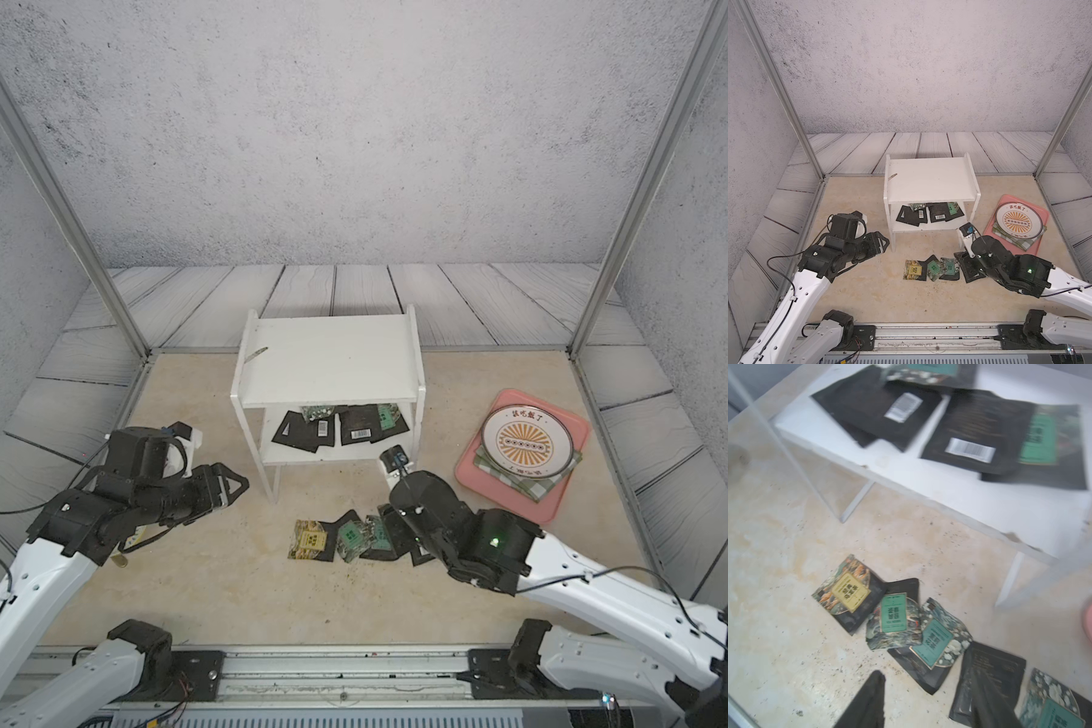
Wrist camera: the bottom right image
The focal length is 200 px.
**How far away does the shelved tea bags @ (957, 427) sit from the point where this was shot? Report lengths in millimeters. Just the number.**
180

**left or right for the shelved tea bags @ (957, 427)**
right

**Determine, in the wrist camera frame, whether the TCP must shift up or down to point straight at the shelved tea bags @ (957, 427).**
up

